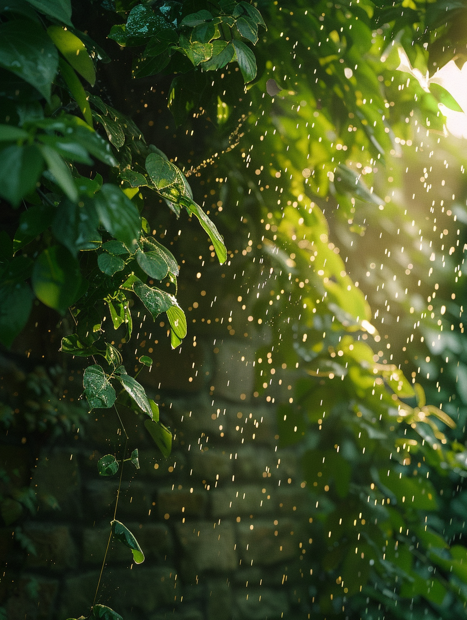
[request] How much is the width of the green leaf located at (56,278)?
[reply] 0.06 metres.
